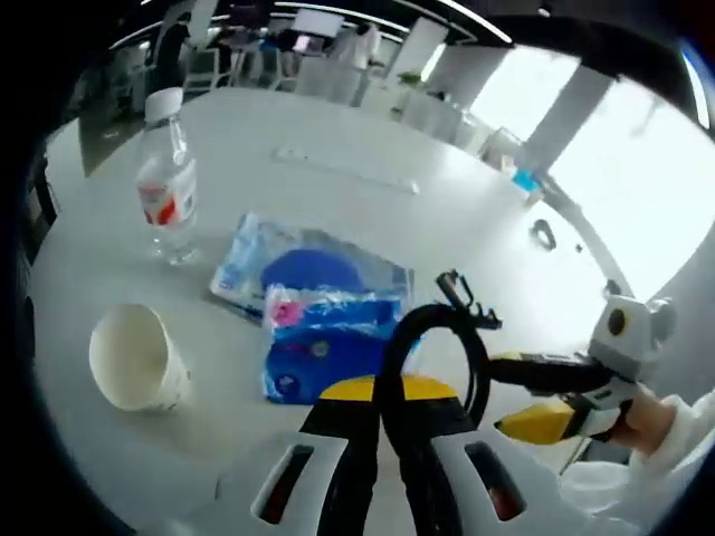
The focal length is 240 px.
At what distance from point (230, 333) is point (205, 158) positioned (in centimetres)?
33.6

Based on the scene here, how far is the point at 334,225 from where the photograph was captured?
31.7cm

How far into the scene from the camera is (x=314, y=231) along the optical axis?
0.890 feet

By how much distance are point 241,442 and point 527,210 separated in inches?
43.14

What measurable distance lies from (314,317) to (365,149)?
0.468 metres

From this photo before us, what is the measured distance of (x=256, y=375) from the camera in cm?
16.9

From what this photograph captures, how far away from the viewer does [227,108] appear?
1.472ft

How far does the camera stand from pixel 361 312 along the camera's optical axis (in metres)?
0.223

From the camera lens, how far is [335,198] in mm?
355

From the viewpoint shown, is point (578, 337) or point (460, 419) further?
point (578, 337)

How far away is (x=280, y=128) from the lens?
0.447 metres

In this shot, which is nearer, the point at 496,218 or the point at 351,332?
the point at 351,332

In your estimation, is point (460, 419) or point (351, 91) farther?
point (351, 91)

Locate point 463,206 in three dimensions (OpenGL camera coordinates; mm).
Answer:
(200, 166, -534)

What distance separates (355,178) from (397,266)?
0.728 feet

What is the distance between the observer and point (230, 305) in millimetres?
195

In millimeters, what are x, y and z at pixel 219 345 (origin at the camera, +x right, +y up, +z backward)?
(-143, -63, -168)
